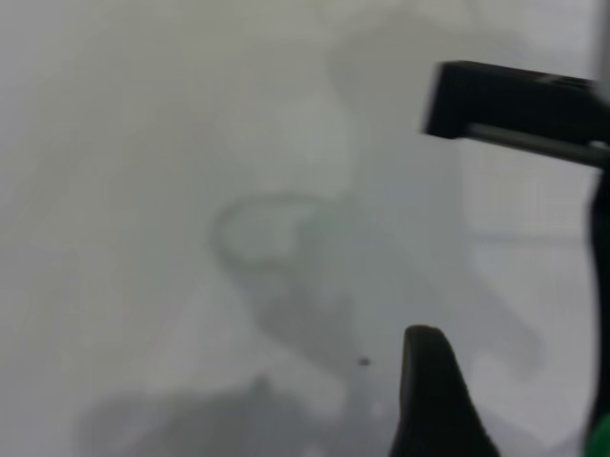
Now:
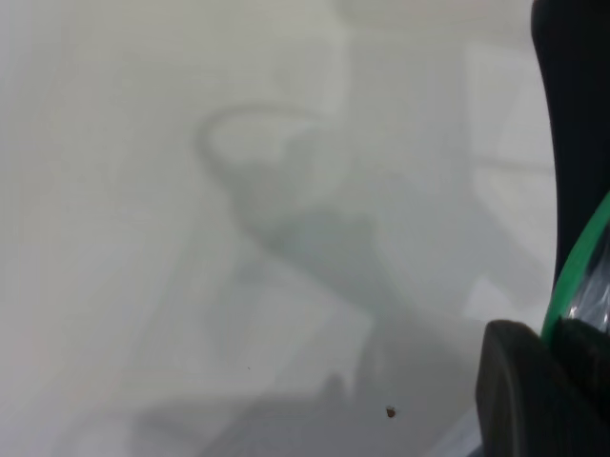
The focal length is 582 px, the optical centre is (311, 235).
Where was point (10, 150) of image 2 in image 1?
[24, 125]
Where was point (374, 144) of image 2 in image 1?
[357, 143]
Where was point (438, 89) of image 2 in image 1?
[417, 99]
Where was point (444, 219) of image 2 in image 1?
[416, 214]
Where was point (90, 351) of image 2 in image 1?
[93, 311]
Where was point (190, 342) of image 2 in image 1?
[184, 307]
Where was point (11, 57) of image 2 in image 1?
[28, 39]
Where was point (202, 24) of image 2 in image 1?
[207, 22]
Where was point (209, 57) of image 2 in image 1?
[211, 53]
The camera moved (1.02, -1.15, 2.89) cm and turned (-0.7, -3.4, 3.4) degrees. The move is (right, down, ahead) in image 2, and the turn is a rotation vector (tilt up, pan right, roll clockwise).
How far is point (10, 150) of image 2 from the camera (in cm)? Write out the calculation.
Match in image 1: (24, 125)
Lens distortion: small
Corrected for the turn = (24, 125) rotated by (0.7, 3.4, -3.4) degrees = (59, 137)
Disparity in x = 59 − 10 = 49 px
Pixels from centre = 59 − 311 = -252 px
Depth = (focal length × move right − pixels from centre × move ahead) / disparity = (582 × 1.02 − (-252) × 2.89) / 49 = (593.64 − (-728.28)) / 49 = 1321.92 / 49 = 27.0 cm
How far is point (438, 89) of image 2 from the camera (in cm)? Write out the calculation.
Match in image 1: (417, 99)
Lens distortion: small
Corrected for the turn = (417, 99) rotated by (0.7, 3.4, -3.4) degrees = (445, 83)
Disparity in x = 445 − 438 = 7 px, too small to triangulate
Depth by eye ≈ 31.1 cm
